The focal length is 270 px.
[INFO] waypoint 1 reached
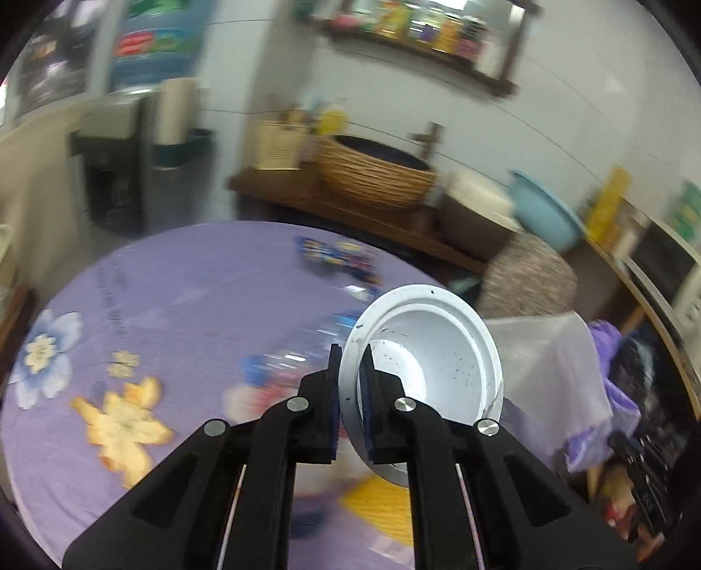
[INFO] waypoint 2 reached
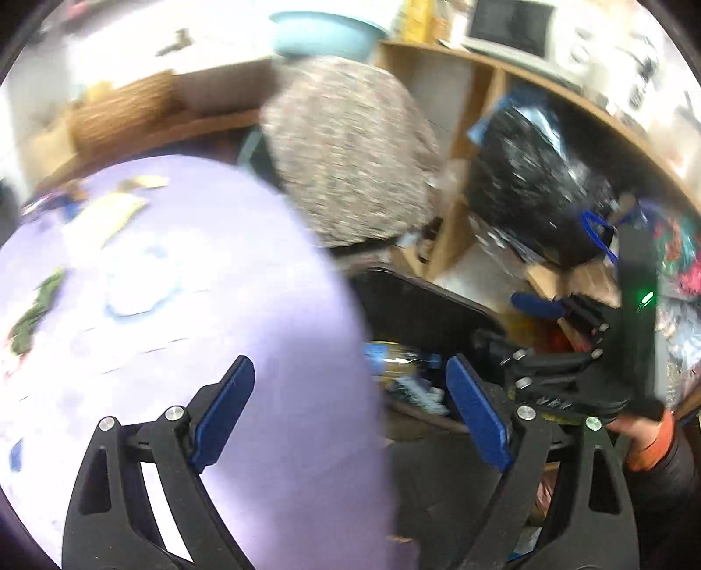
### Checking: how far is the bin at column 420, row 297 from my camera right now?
43.0 centimetres.

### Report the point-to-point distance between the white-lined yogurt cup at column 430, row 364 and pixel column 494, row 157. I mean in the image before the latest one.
106.4 centimetres.

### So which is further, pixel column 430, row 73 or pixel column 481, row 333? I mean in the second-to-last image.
Pixel column 430, row 73.

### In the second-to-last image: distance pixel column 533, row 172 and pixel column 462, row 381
114.7 centimetres.

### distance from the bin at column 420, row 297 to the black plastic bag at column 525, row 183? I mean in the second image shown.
31.3 centimetres.

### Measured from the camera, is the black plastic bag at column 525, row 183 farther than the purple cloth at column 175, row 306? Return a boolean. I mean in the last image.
True

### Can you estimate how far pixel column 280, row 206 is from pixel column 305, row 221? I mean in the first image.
8.6 centimetres.

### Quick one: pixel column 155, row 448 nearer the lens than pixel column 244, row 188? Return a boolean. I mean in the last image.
True

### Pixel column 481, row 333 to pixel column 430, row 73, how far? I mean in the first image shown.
103.7 centimetres.

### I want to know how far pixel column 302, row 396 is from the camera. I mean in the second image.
14.1 centimetres.

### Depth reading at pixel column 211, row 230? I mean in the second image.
21.5 centimetres.

